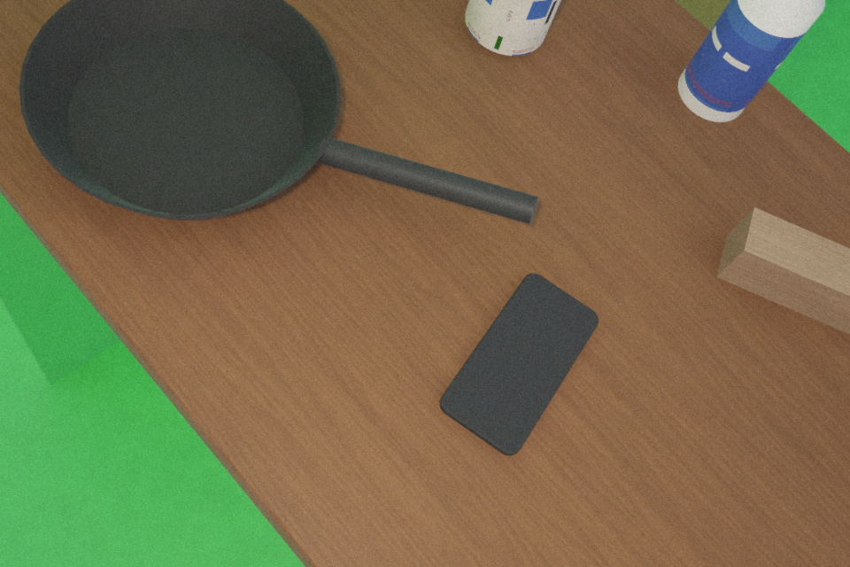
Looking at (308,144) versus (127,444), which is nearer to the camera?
(308,144)

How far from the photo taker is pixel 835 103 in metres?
2.17

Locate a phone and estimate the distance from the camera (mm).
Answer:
[519,364], 667 mm

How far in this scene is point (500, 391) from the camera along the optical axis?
0.66 metres

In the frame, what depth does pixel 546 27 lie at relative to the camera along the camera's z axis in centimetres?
79.6

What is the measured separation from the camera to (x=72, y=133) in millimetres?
692

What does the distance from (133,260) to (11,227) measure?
54.8 centimetres

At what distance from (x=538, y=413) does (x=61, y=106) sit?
440 mm

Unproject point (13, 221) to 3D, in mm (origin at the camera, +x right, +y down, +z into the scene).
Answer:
(-516, -77, 1105)

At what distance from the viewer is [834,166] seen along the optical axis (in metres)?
0.83

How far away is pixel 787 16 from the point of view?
2.313 feet

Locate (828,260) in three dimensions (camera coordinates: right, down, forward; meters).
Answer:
(0.327, -0.018, 0.715)

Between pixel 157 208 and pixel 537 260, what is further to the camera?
pixel 537 260

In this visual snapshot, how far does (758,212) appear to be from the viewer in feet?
2.38

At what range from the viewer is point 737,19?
2.412 ft

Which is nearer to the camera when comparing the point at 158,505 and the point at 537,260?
the point at 537,260

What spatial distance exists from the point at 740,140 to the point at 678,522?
1.217 feet

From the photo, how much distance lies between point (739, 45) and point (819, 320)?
0.792 ft
